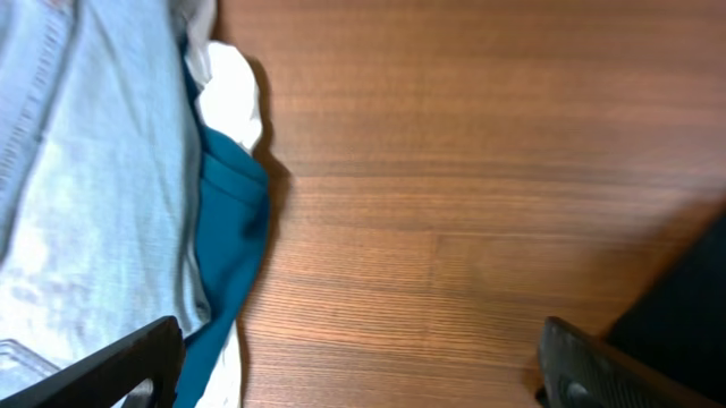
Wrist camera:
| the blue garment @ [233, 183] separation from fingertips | 21 centimeters |
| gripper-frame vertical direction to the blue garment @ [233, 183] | down |
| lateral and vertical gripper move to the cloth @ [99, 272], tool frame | 21 centimeters to the left, 10 centimeters down |
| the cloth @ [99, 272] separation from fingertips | 28 centimeters |
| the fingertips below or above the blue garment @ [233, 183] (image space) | below |
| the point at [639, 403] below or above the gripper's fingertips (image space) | below |
